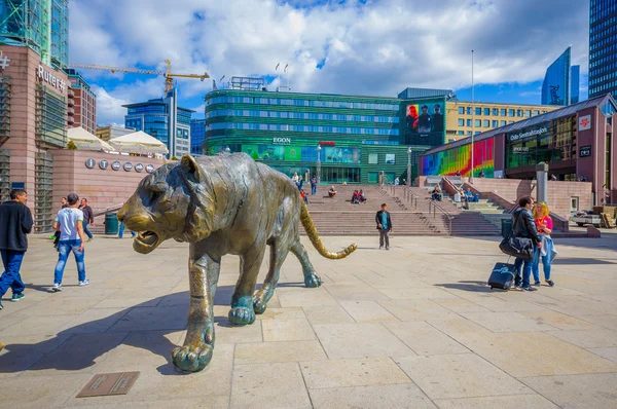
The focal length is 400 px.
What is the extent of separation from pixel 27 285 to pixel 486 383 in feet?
25.9

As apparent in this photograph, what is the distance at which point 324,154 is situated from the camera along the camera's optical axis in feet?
216

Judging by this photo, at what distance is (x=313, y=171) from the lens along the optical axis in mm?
64062

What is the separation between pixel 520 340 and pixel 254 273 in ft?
10.0

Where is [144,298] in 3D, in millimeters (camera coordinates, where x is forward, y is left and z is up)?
(6344, 2634, -1511)

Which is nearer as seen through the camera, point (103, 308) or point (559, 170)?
point (103, 308)

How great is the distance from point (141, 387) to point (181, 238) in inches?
48.9

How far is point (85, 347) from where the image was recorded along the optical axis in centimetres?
409

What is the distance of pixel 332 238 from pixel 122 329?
1441 centimetres

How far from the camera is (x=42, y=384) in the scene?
3211mm

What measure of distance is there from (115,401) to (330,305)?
11.0 ft

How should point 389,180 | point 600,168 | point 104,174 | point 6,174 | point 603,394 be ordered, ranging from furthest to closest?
1. point 389,180
2. point 600,168
3. point 104,174
4. point 6,174
5. point 603,394

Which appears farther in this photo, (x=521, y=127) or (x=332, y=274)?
(x=521, y=127)

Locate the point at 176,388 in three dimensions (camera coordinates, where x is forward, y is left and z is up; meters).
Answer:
(3.17, 1.06, -1.48)

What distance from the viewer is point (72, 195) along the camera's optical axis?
728 centimetres

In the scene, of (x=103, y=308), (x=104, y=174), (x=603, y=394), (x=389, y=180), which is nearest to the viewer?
(x=603, y=394)

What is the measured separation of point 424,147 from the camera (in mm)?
69375

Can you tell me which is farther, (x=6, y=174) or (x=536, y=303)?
(x=6, y=174)

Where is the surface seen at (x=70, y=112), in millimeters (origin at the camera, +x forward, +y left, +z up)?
(49375, 29751, 11502)

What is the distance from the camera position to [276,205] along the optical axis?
4953 mm

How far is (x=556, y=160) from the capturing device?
4125 centimetres

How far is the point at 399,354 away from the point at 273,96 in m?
66.1

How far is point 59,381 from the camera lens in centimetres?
327
